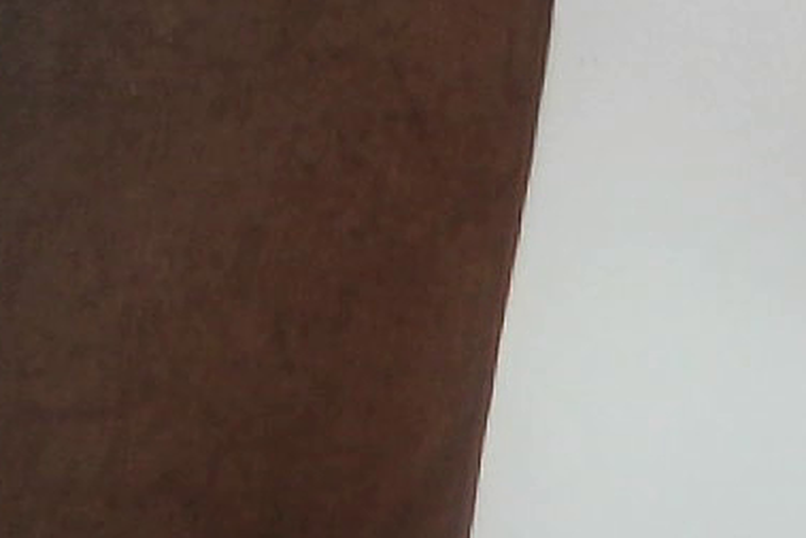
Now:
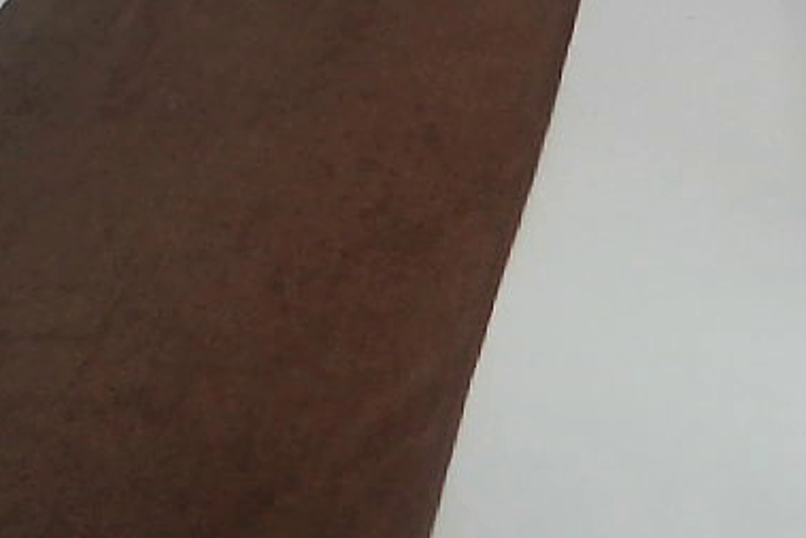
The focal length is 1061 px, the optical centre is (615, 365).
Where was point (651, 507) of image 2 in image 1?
out of view
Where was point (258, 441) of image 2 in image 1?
[290, 528]
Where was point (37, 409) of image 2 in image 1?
[84, 501]
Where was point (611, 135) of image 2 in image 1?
[609, 91]
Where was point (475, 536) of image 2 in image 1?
out of view
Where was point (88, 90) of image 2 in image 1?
[42, 70]
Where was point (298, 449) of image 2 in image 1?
[328, 536]
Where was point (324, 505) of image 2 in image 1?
out of view
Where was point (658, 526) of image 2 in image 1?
out of view
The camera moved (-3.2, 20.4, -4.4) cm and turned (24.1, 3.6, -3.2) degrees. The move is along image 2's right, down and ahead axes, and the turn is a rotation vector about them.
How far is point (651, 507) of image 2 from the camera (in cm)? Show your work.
In image 1: out of view, so can't triangulate
Depth ≈ 40.3 cm
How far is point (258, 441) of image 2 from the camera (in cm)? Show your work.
In image 1: (290, 528)
Lens distortion: small
Without the rotation = (290, 528) rotated by (-24.1, -3.6, 3.2) degrees = (126, 1034)
Disparity in y = 1034 − 441 = 593 px
Pixels from centre = 1034 − 365 = 669 px
Depth = (focal length × move down − pixels from centre × move ahead) / disparity = (1061 × 20.4 − 669 × (-4.4)) / 593 = (21644.4 − (-2943.6)) / 593 = 24588 / 593 = 41.5 cm
